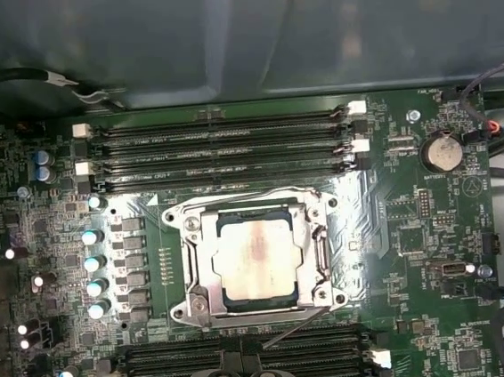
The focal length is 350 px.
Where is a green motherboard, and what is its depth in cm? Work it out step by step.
Location: (395, 160)
Edges: (18, 265), (495, 256)
Apparent span = √((495 − 18)² + (265 − 256)²) = 477 px
True span ≈ 28.4 cm
Depth = focal length × true span / apparent span = 350 × 28.4 / 477 = 20.8 cm
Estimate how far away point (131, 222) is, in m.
0.20
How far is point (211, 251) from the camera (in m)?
0.20
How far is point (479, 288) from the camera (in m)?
0.21
